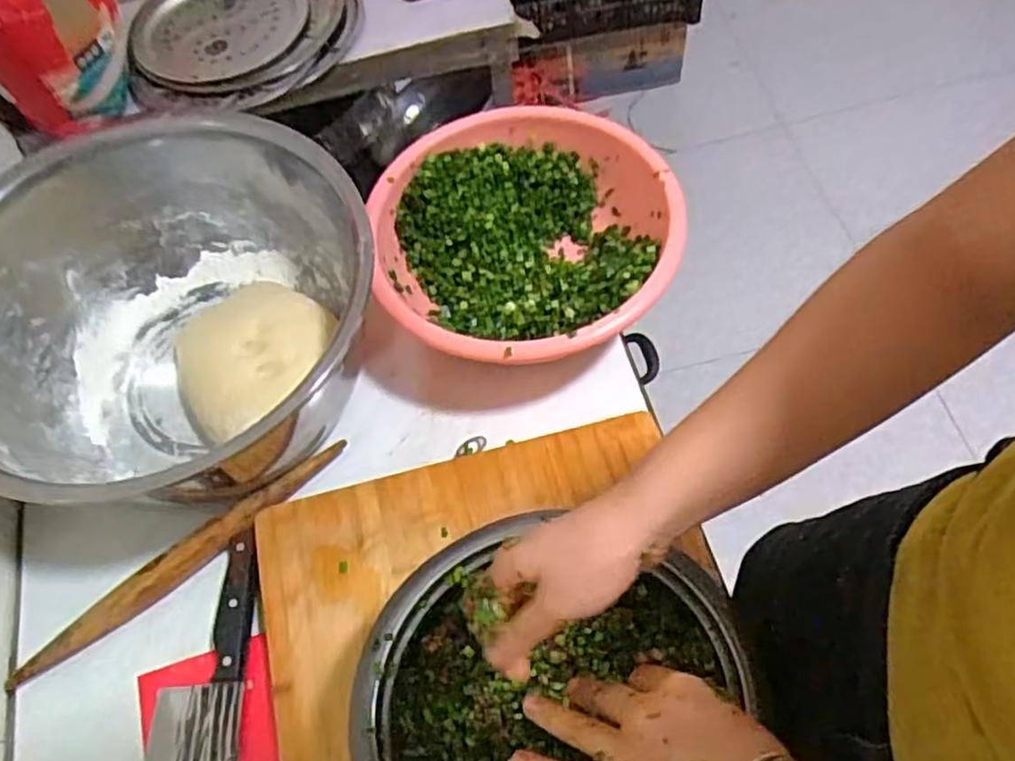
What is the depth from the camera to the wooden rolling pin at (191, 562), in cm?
62.9
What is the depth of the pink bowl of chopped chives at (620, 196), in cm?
69.2
